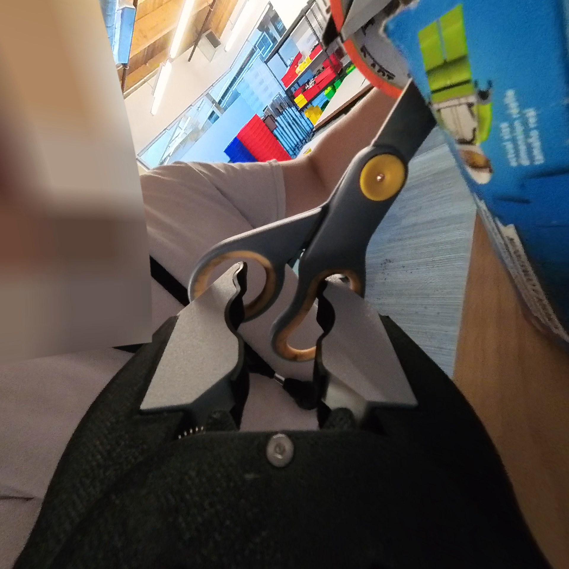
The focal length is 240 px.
what is distance of the surface at (126, 50) to the camera
Tell me briefly. 267.0 cm.
What's the camera depth reading for the surface at (358, 25)? Tell me briefly. Depth: 13.6 cm.
From the camera, how far is the surface at (349, 67)? Tell me briefly. About 460.8 cm from the camera.
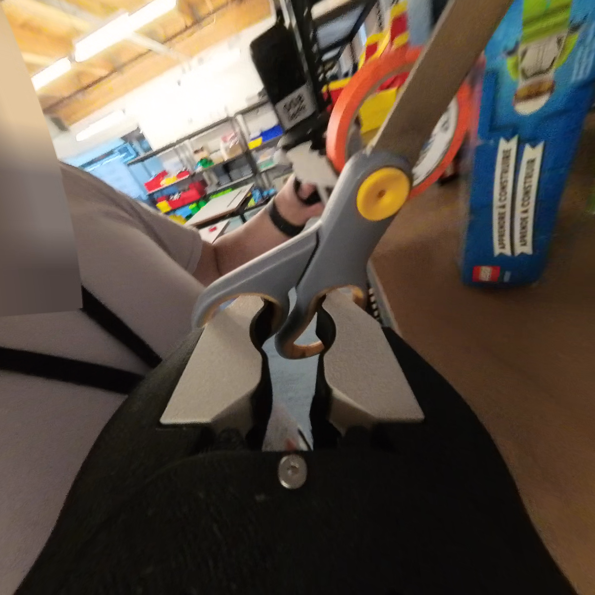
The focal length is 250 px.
what is distance of the surface at (150, 28) to the camera
Tell me briefly. 401.9 cm.
What's the camera depth reading for the surface at (419, 358)? Tell me briefly. Depth: 8.1 cm.
From the camera, how far is the surface at (486, 221)? Tell me briefly. About 15.8 cm from the camera.
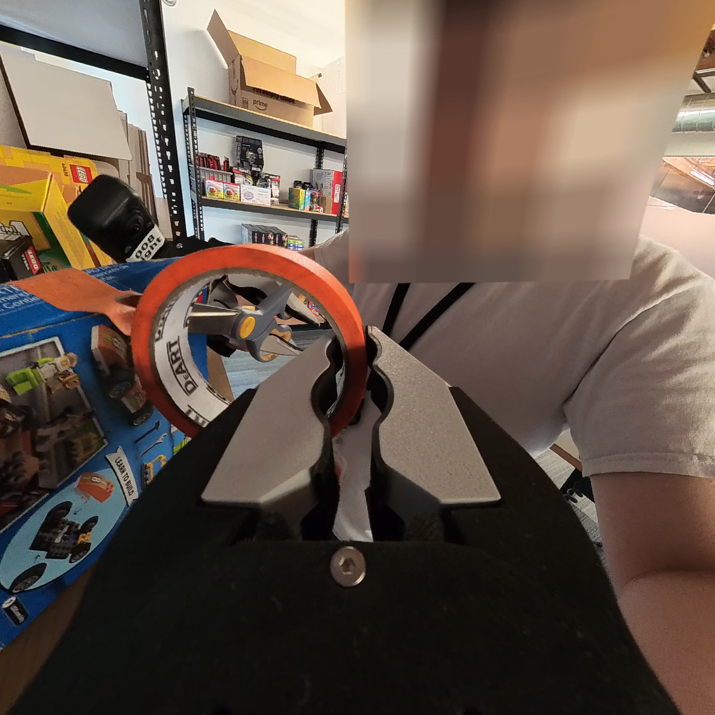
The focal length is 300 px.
what is distance of the surface at (216, 476) to the camera
Tell me briefly. 6.9 cm.
What's the camera depth reading for the surface at (672, 591)? Tell me briefly. Depth: 17.3 cm.
From the camera, how far is the surface at (51, 237)? Tell me briefly. About 27.3 cm from the camera.
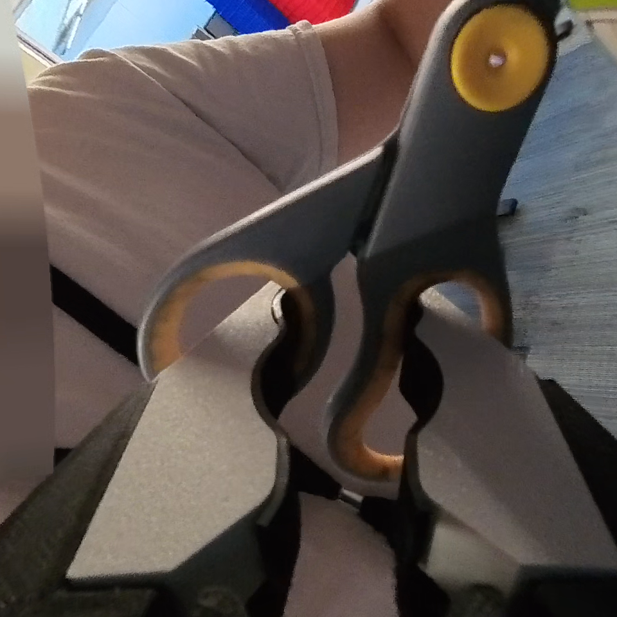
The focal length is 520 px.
what is distance of the surface at (610, 347) to the camera
Tell me briefly. 140.9 cm.
What's the camera depth reading for the surface at (275, 97)? Tell me briefly. Depth: 37.2 cm.
From the camera, how far is the surface at (83, 363)? Tell me briefly. About 28.6 cm from the camera.
